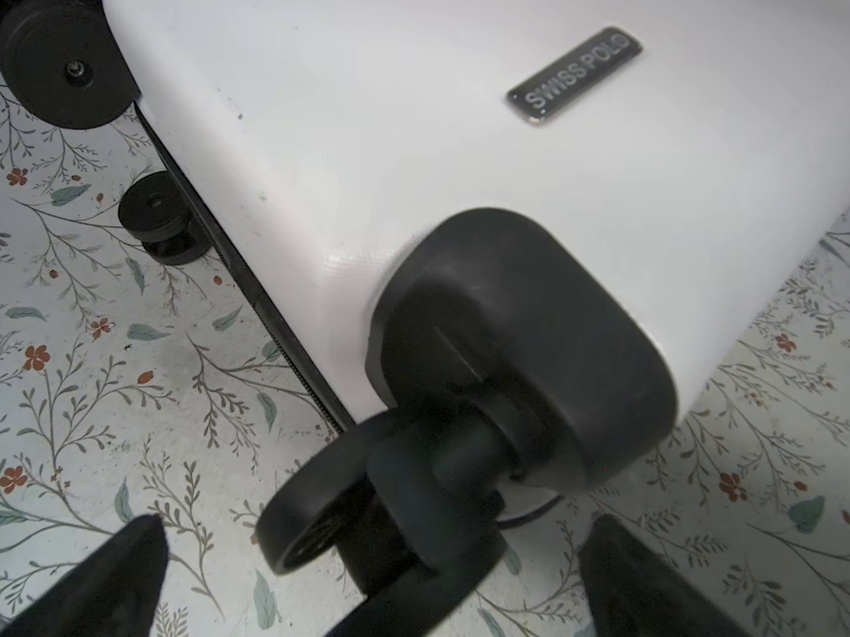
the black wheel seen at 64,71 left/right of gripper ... Left.
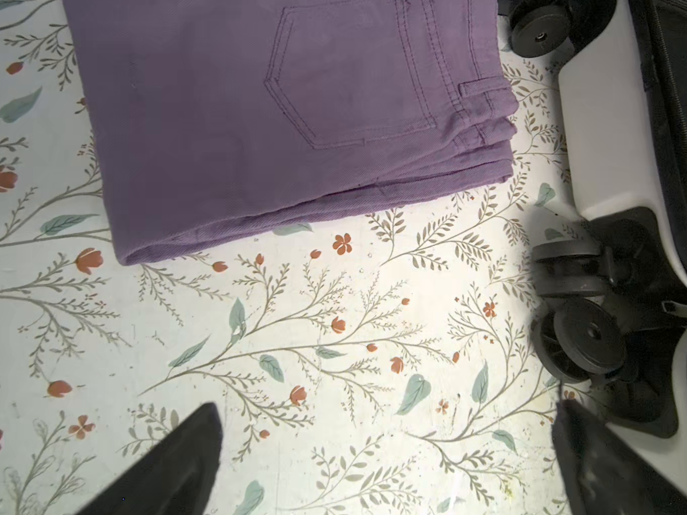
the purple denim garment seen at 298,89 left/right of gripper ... Left.
